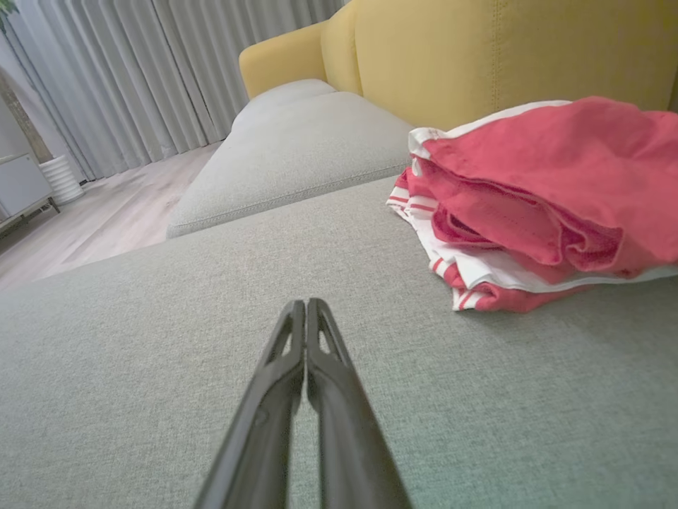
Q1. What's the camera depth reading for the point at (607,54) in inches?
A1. 20.8

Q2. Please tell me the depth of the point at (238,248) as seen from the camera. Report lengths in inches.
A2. 13.7

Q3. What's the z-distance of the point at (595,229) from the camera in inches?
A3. 6.5

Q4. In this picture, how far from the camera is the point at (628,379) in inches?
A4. 6.5

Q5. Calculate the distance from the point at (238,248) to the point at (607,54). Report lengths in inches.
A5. 22.7

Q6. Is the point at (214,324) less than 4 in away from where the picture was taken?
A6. No.

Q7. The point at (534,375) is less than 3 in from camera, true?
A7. No.

